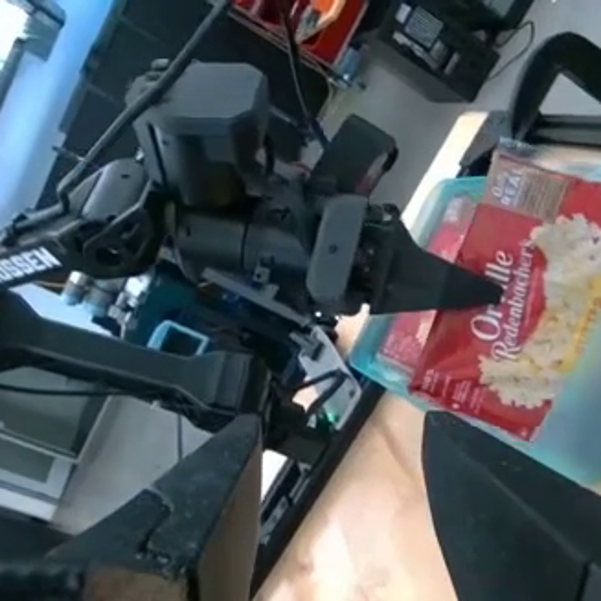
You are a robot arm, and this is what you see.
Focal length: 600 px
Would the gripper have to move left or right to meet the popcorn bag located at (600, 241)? right
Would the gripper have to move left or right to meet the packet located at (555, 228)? right
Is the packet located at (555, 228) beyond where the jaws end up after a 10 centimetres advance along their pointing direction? Yes
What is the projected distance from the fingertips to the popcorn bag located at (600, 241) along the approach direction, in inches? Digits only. 9.4
